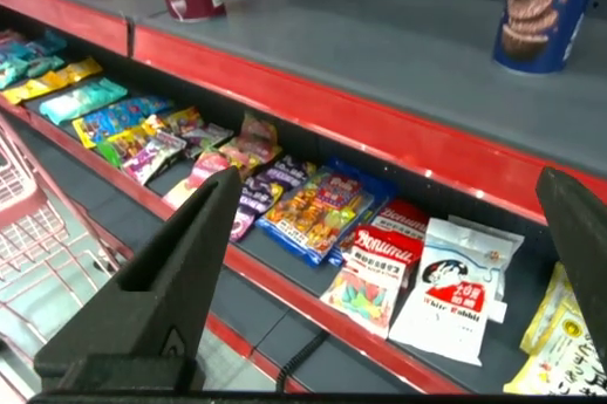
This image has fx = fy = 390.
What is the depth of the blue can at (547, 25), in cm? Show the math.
Physical size ≈ 6.3 cm
Endpoints: (502, 13), (577, 33)
Size in the image = √((577 − 502)² + (33 − 13)²) = 78 px
Distance = focal length × physical size ÷ size in the image = 390 × 6.3 ÷ 78 = 31.5 cm
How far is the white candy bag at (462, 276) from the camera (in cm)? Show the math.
Physical size ≈ 21.3 cm
Endpoints: (436, 353), (478, 232)
Size in the image = √((478 − 436)² + (353 − 232)²) = 128 px
Distance = focal length × physical size ÷ size in the image = 390 × 21.3 ÷ 128 = 64.9 cm
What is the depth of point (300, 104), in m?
0.354
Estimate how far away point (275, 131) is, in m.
0.962
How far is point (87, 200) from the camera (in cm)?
140.7
